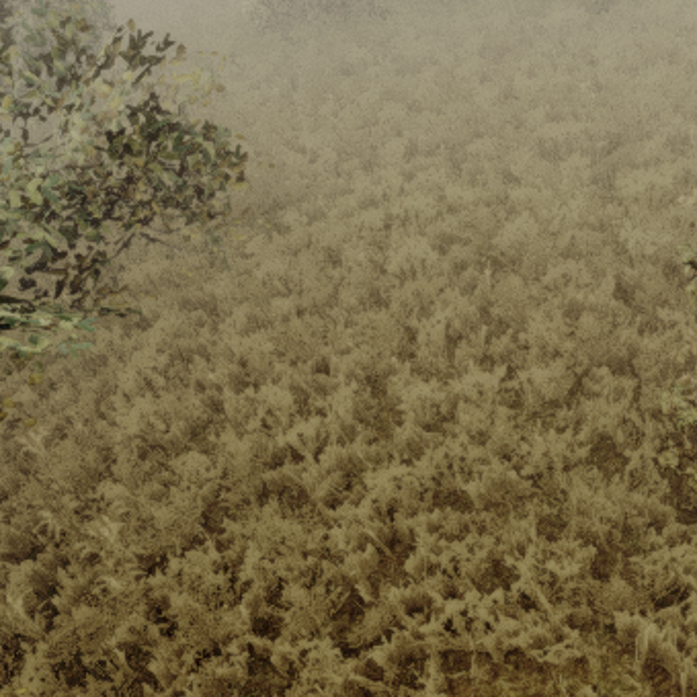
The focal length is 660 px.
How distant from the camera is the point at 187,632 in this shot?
17.2 feet

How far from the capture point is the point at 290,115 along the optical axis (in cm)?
1280

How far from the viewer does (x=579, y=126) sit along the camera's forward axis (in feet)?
30.1

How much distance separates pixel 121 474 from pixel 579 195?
254 inches

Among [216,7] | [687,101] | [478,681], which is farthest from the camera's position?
[216,7]

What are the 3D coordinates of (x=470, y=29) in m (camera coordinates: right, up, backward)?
(2.49, 6.39, -13.00)

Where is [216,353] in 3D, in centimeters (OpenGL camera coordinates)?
(-150, -6, -791)

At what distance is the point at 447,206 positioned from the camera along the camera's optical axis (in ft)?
30.0

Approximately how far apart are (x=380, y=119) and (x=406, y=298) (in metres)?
5.81

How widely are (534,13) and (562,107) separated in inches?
200

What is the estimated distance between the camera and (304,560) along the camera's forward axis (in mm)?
5686

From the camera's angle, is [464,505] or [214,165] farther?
[214,165]

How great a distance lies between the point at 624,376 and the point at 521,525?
204 centimetres

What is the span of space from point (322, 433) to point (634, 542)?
10.1ft

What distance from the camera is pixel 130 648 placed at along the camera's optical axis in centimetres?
564

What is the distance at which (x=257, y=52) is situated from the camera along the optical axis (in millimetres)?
15370

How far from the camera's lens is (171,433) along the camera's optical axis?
7.21 metres

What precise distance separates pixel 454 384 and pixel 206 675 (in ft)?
10.5

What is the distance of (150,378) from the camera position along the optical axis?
7835 millimetres

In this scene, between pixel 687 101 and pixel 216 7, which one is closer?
pixel 687 101

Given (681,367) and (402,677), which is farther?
(681,367)

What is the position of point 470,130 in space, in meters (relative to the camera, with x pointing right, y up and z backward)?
(2.00, 3.51, -10.40)

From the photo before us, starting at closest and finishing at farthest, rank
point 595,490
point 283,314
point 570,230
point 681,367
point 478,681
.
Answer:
point 478,681
point 595,490
point 681,367
point 570,230
point 283,314
